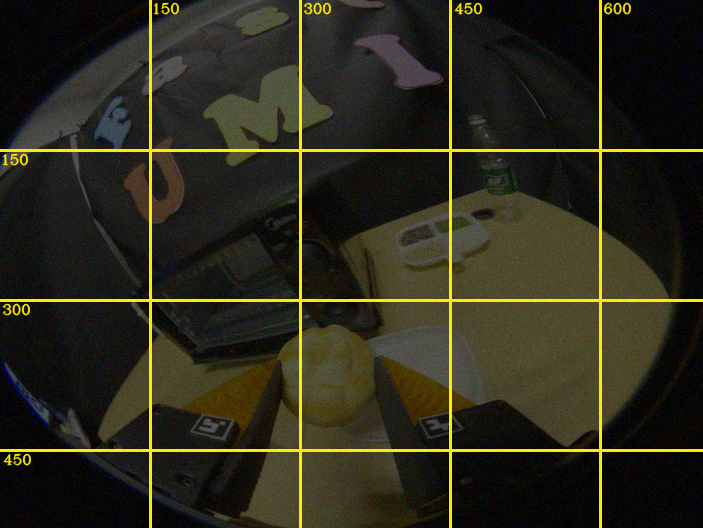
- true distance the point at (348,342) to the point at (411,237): 35 centimetres
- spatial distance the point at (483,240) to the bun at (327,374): 33 centimetres
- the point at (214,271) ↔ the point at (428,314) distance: 42 centimetres
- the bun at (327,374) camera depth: 12 centimetres
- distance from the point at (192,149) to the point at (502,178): 84 centimetres
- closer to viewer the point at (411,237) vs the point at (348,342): the point at (348,342)
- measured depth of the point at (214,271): 44 centimetres
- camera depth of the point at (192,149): 54 centimetres
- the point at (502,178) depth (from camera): 31 centimetres
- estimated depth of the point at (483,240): 33 centimetres
